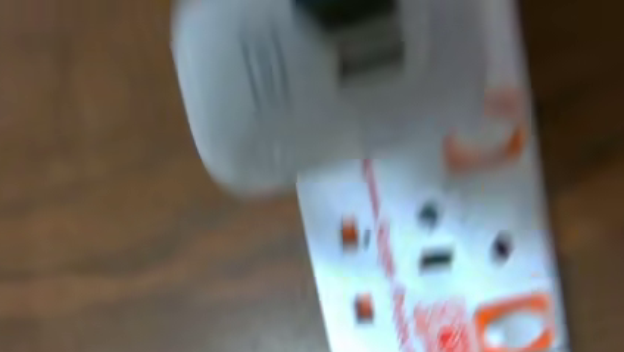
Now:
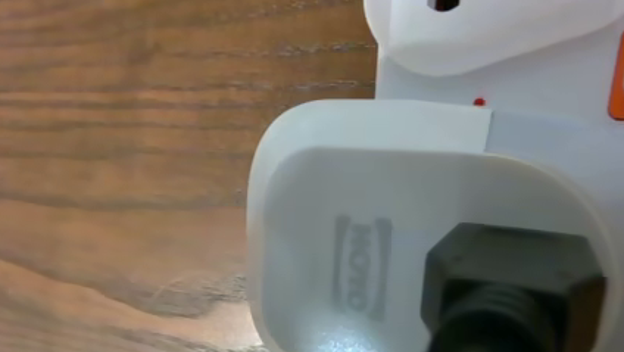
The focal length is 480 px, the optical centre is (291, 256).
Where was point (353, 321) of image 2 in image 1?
[273, 111]
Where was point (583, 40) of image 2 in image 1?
out of view
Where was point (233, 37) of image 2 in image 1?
[137, 14]
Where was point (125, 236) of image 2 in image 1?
[86, 213]
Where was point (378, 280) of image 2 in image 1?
[280, 69]
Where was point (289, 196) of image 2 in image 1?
[202, 38]
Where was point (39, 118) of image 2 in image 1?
out of view
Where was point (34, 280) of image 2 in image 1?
[10, 290]
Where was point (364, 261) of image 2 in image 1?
[266, 60]
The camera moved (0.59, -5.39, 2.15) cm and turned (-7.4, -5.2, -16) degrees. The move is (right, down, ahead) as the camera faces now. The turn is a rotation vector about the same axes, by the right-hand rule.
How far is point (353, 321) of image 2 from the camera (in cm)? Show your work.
Same point in image 1: (273, 111)
Lens distortion: small
Corrected for the turn = (273, 111) rotated by (7.4, 5.2, 16) degrees = (368, 47)
Shift in y = 47 - 321 = -274 px
Pixels from centre = 47 - 256 = -209 px
Depth = (focal length * move down - pixels from centre * move ahead) / shift = (480 * (-5.39) - (-209) * 2.15) / (-274) = (-2587.2 - (-449.35)) / (-274) = -2137.85 / (-274) = 7.8 cm
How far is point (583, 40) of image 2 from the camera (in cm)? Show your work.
Same point in image 1: out of view, so can't triangulate
Estimated depth ~ 8.1 cm
